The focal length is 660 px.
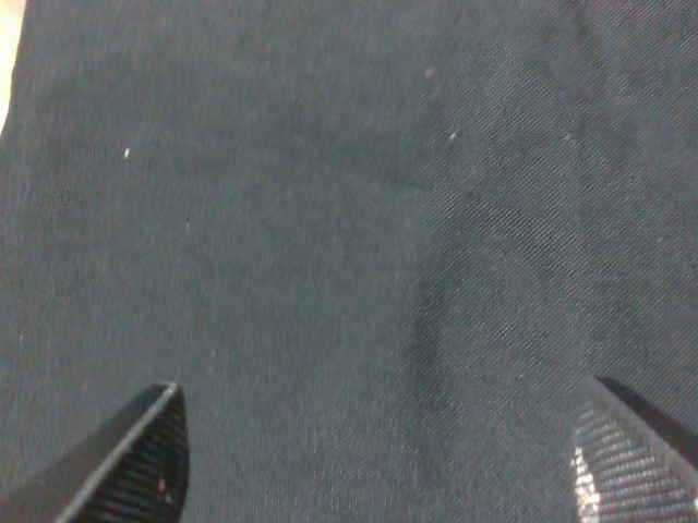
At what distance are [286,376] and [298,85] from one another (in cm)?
15.6

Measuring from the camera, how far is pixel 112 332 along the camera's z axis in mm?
331

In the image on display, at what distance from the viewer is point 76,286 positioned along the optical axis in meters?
0.336

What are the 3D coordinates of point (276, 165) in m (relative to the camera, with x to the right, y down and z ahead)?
(-0.041, -0.053, 0.349)

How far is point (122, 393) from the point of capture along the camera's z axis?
324 millimetres

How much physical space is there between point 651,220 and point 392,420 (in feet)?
0.546

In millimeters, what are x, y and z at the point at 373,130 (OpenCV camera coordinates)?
(10, -72, 353)

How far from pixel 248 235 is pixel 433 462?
0.476 ft

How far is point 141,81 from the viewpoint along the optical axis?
359 millimetres

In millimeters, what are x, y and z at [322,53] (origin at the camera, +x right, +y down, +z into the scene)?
(-18, -116, 363)

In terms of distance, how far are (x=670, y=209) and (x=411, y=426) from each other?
0.565ft

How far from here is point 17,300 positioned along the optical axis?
0.334 m

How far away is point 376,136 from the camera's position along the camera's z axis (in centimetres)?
35.2

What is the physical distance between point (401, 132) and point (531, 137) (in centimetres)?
6.8

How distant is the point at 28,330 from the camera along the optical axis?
0.331m

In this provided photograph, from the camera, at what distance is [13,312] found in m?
0.333

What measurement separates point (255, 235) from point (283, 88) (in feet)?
0.272

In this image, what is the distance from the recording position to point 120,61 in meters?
0.361
